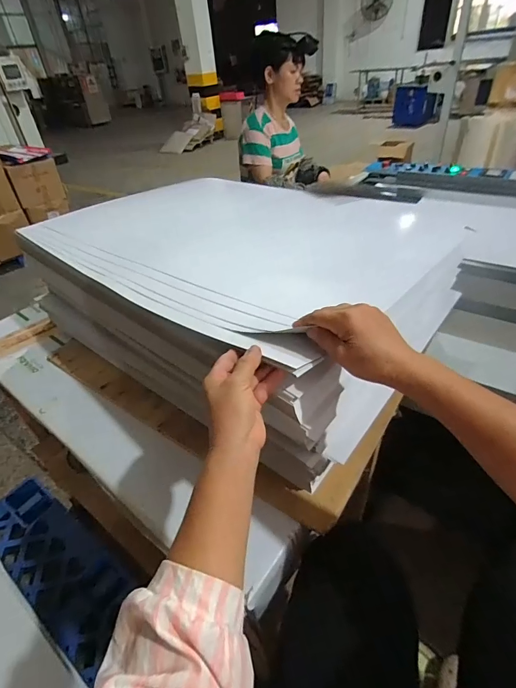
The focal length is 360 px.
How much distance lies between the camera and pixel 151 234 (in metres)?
0.966

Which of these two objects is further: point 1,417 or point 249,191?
point 1,417

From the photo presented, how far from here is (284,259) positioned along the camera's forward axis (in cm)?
94.1

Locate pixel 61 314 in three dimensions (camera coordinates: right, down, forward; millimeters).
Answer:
(-507, -77, 925)

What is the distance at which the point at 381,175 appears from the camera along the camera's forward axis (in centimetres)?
188.4

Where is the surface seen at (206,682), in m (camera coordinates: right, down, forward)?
(-0.039, 0.256, 0.270)

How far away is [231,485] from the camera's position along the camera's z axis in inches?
13.34

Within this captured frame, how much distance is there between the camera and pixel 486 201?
5.118 feet

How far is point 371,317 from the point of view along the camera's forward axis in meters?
0.367

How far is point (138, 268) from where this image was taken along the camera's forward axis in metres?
0.685

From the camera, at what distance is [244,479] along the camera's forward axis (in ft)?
1.131

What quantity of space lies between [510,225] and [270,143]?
3.461ft

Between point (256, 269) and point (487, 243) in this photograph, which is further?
point (487, 243)

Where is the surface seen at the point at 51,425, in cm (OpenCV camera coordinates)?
(-42.1, 16.5, 72.7)

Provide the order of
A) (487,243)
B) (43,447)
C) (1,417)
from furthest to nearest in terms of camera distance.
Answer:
(1,417) → (487,243) → (43,447)

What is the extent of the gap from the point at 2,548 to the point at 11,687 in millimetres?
474

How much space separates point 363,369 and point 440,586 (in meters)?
1.129

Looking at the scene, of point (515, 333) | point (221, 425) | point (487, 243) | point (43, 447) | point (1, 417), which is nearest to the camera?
point (221, 425)

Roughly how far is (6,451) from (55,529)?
0.661 meters

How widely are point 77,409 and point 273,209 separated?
65.9 centimetres

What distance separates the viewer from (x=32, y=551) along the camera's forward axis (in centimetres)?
118.8

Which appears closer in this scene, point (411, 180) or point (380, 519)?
point (380, 519)

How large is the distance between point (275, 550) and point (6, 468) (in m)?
1.615
